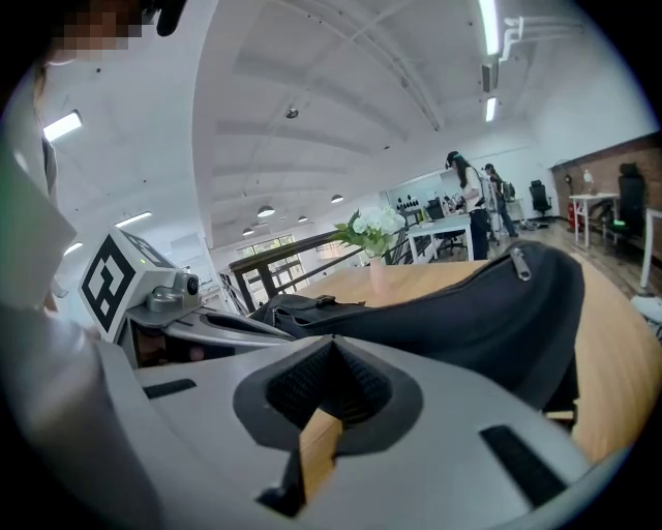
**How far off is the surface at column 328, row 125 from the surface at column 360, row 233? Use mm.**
around 4110 millimetres

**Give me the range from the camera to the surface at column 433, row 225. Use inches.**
around 75.0 inches

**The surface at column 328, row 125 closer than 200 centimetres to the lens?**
no

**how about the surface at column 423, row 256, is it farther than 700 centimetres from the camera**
no

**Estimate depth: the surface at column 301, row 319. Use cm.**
around 20.2 centimetres

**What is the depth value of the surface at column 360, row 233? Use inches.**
around 17.6 inches

